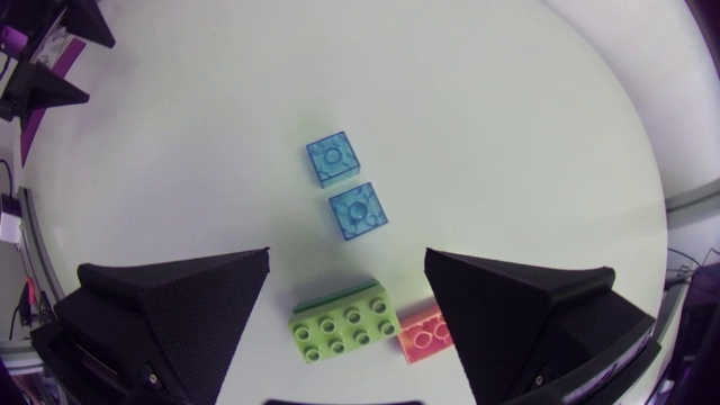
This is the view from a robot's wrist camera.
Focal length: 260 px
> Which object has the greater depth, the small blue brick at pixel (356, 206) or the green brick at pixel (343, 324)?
The small blue brick.
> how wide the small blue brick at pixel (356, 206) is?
31 mm.
